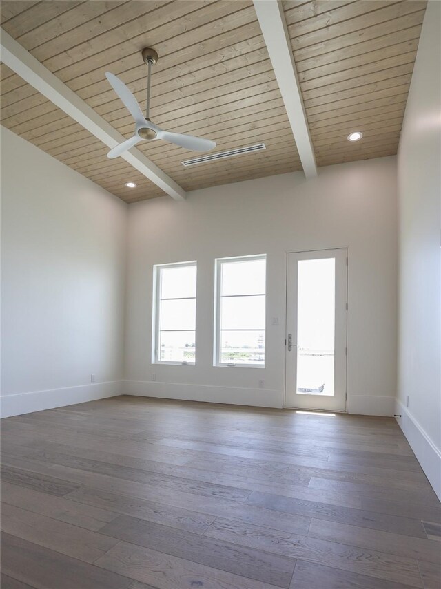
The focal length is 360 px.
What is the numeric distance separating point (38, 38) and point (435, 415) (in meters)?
4.44

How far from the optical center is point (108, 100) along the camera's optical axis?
3.94 meters

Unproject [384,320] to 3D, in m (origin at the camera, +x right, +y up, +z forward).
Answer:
(2.14, -0.34, 4.66)

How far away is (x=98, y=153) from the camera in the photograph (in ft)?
16.4

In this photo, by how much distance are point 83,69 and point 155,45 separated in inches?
32.6

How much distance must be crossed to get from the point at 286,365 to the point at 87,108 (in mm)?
4107

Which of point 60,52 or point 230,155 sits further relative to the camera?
point 230,155

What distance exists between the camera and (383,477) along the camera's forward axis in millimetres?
2539

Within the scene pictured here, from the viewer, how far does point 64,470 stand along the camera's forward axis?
8.52 ft

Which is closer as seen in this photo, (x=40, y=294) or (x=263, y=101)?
(x=263, y=101)

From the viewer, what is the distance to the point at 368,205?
4879mm

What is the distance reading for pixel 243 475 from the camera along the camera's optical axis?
8.29 ft

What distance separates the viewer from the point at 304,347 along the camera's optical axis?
5070 millimetres

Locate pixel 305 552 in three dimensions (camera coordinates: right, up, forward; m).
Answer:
(0.39, -1.18, 1.64)

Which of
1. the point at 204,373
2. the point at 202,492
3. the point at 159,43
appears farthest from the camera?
the point at 204,373

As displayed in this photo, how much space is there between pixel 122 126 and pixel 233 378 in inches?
148

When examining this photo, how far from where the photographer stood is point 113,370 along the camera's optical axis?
6.09m

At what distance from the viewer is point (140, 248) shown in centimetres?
642

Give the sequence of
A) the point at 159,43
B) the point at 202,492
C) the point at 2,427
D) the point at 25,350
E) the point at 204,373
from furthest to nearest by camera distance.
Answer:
the point at 204,373 > the point at 25,350 > the point at 2,427 > the point at 159,43 > the point at 202,492

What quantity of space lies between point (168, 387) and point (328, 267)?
314 cm

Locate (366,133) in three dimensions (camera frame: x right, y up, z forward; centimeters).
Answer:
(179, 198, 439)

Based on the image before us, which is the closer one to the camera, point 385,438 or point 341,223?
point 385,438

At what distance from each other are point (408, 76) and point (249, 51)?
1577 mm
